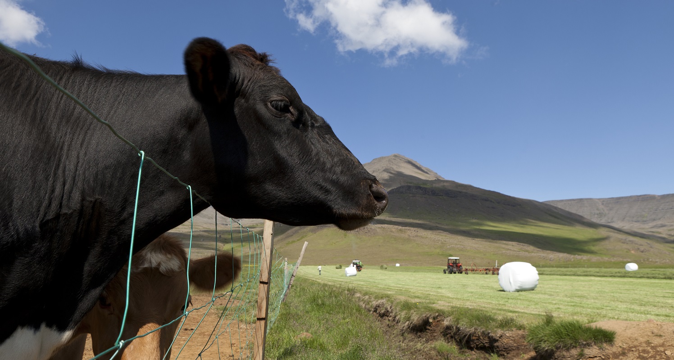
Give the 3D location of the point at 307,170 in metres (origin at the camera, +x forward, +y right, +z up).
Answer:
(2.22, -0.15, 0.05)

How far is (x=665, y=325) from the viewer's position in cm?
728

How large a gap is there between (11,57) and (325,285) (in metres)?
19.9

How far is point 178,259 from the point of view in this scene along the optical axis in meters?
3.42

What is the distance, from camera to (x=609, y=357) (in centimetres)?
688

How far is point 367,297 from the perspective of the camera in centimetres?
1594

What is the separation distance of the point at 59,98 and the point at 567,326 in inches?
337

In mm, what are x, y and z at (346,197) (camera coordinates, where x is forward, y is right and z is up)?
(2256, 48, -91)

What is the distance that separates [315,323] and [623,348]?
6017 mm

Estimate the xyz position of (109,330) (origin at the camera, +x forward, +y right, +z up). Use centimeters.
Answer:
(295, -156, -103)

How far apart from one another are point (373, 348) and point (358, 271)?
158ft

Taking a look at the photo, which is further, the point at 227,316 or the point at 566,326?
the point at 227,316

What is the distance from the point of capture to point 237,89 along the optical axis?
2.11 m

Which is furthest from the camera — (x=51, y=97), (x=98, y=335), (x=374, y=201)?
(x=98, y=335)

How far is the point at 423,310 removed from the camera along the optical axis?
11633 millimetres

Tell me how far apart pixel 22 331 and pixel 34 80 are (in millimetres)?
1014

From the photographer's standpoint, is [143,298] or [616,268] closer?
[143,298]

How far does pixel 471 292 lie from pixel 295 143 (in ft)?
59.6

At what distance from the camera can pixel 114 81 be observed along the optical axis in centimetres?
209

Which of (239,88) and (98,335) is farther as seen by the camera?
(98,335)

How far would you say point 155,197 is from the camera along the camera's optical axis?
1937mm

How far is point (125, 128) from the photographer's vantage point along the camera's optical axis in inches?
76.5

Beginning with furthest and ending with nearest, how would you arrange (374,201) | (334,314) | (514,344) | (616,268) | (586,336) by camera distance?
1. (616,268)
2. (334,314)
3. (514,344)
4. (586,336)
5. (374,201)
